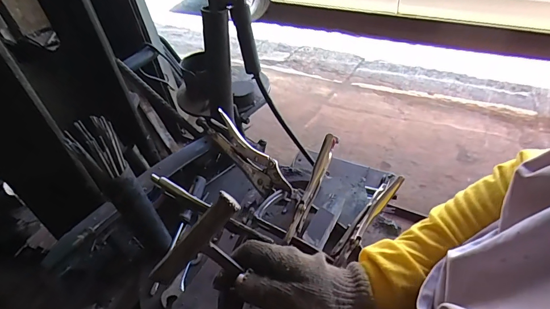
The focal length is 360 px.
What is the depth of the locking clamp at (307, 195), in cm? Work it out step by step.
Opposite edges: (333, 135), (288, 244)
Physical span ≈ 17.3 cm
Span in the image = √((333 - 288)² + (244 - 135)²) = 118 px
Distance from the camera = focal length × physical span / span in the image = 360 × 17.3 / 118 = 52.8 cm
